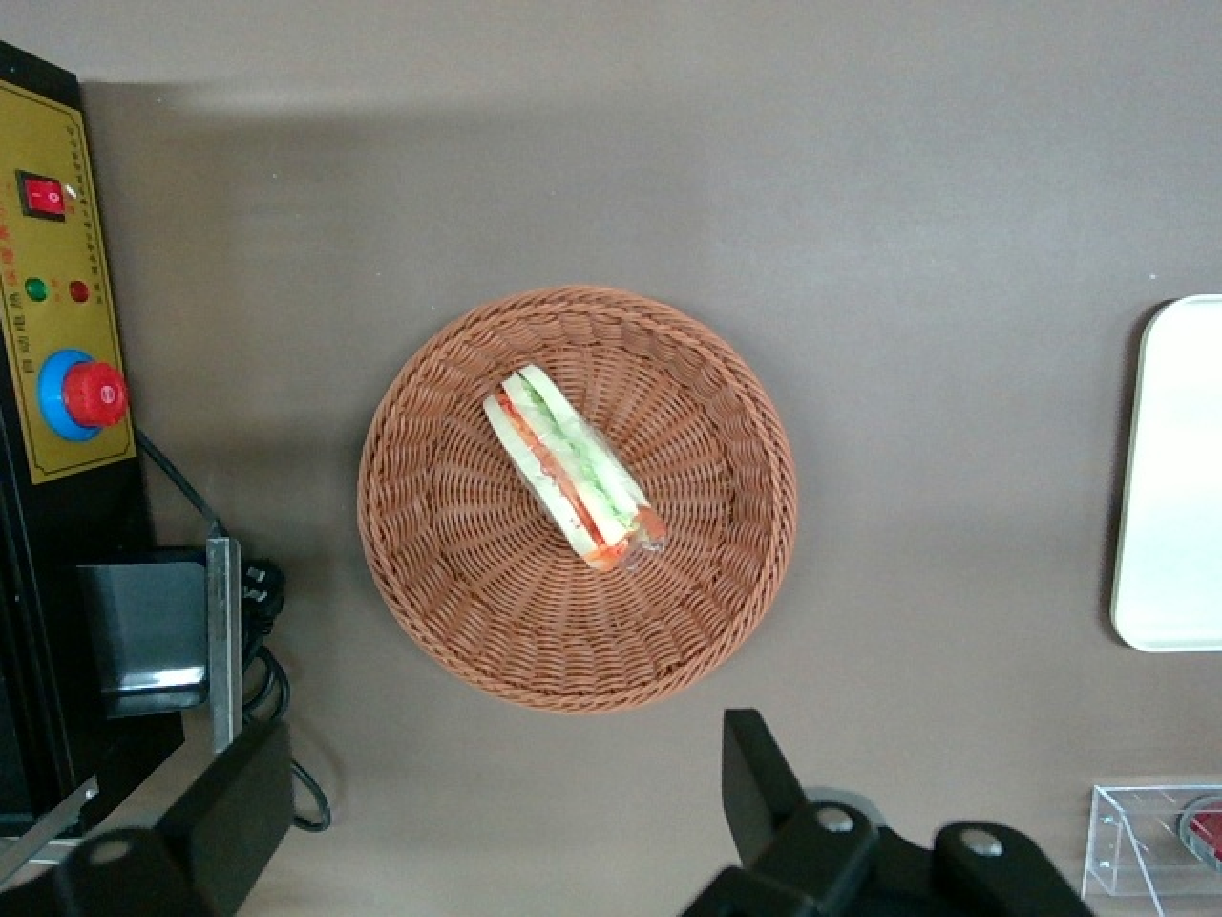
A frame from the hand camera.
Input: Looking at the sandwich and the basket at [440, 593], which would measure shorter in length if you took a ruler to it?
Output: The sandwich.
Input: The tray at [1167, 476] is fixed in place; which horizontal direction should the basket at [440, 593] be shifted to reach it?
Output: Right.
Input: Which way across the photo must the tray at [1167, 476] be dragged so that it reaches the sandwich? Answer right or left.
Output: Left.
